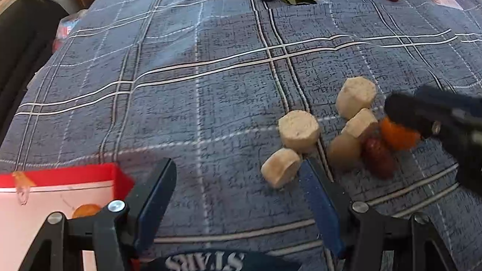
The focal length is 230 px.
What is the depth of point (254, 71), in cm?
19.8
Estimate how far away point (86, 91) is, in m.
0.220
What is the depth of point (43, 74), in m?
0.251
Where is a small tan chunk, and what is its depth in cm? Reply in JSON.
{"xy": [281, 166], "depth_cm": 12.5}
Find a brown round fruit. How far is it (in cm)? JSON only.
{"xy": [378, 158], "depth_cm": 11.9}
